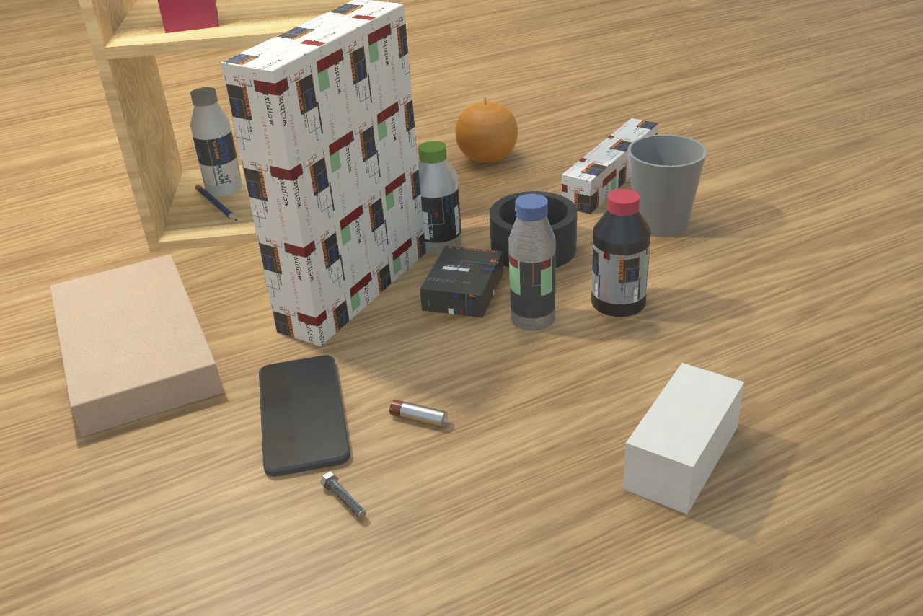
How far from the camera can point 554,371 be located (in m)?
0.843

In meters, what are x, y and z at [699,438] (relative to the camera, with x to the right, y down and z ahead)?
(0.179, 0.098, 0.689)

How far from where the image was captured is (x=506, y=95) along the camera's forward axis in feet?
4.658

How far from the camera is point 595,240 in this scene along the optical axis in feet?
2.896

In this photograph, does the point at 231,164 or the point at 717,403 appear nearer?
the point at 717,403

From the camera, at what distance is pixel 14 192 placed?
1.227 meters

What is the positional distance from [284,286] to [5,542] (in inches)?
12.62

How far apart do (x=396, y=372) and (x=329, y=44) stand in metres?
0.300

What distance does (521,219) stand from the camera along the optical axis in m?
0.842

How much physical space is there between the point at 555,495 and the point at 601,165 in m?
0.504

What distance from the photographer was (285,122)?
30.27 inches

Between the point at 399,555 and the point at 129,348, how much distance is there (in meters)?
0.349

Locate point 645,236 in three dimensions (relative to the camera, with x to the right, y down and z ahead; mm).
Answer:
(174, -68, 870)

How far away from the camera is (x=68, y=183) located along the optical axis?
1.241m

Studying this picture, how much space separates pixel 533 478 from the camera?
73.1 centimetres

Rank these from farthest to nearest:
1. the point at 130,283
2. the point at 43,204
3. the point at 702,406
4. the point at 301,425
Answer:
the point at 43,204 > the point at 130,283 > the point at 301,425 > the point at 702,406

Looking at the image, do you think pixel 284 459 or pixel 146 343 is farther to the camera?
pixel 146 343
